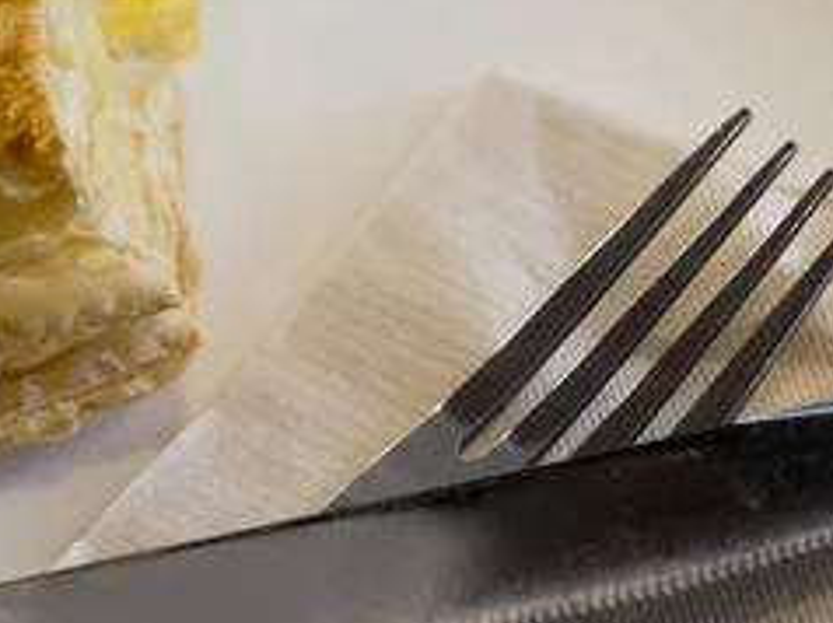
Question: Find the distance between the knife blade seen at [477, 558] and the camera. Roughly is fine. Answer in a sentence.
Answer: The estimated depth of the knife blade seen at [477, 558] from the camera is 25 centimeters.

Question: please estimate depth for the fork tine seen at [631, 327]
Roughly is fine. Answer in a sentence.
Answer: Looking through the camera, the fork tine seen at [631, 327] is about 27 centimeters away.

Question: Distance between the fork tine seen at [631, 327] and the knife blade seen at [477, 558] please
Roughly is fine. Answer in a sentence.
Answer: The real-world distance between the fork tine seen at [631, 327] and the knife blade seen at [477, 558] is approximately 3 centimeters.

